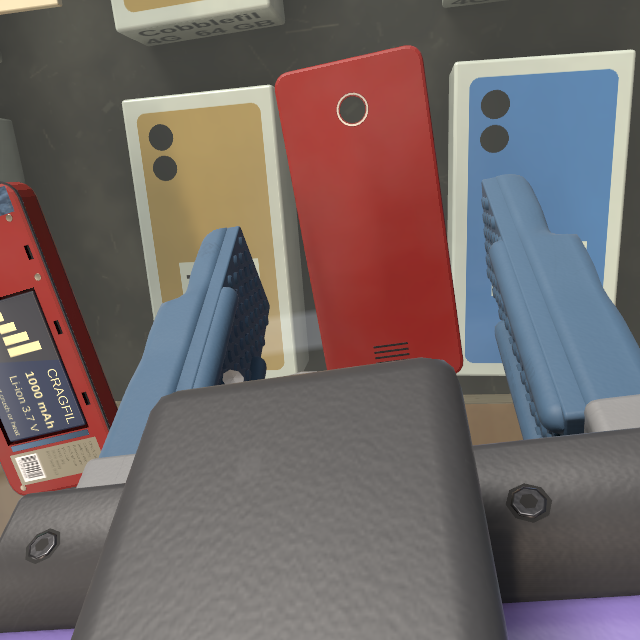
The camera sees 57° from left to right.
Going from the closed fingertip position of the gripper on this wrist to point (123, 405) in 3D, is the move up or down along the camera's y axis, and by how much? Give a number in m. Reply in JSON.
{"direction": "down", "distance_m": 0.035}

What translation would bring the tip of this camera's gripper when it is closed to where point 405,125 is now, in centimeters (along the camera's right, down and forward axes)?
(1.5, -4.3, 3.1)

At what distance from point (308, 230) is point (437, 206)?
0.143 feet

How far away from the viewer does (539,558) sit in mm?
61

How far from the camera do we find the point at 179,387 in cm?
11.0

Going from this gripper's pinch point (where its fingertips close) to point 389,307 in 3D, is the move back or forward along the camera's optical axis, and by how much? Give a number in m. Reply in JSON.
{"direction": "forward", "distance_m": 0.046}

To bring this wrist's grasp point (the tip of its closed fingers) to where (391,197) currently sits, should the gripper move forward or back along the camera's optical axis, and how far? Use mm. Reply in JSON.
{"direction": "forward", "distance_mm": 37}

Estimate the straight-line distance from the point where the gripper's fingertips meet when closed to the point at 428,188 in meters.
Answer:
0.048

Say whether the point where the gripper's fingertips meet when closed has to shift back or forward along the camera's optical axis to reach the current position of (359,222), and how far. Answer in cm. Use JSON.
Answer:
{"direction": "forward", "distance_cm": 4.0}

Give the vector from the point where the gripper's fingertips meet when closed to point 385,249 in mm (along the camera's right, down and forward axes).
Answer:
(10, -5, 41)

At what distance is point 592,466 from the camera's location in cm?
6.7

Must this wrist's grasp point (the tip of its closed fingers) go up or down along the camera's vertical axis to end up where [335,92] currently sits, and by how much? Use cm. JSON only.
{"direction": "up", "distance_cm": 5.3}

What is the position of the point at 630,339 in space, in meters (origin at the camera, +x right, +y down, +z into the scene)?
(0.049, 0.003, 0.093)

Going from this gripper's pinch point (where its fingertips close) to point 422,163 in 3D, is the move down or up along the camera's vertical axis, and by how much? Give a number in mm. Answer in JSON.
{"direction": "up", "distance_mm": 31}

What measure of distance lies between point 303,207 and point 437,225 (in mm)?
45

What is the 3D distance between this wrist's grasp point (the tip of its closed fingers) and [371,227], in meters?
0.042

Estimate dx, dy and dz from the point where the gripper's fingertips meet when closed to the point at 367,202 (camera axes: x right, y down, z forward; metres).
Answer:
(0.003, -0.020, 0.038)

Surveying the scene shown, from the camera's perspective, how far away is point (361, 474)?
4.7cm

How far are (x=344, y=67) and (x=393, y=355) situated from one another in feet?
0.315

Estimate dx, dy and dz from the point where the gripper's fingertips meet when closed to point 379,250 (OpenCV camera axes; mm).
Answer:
(8, -4, 42)
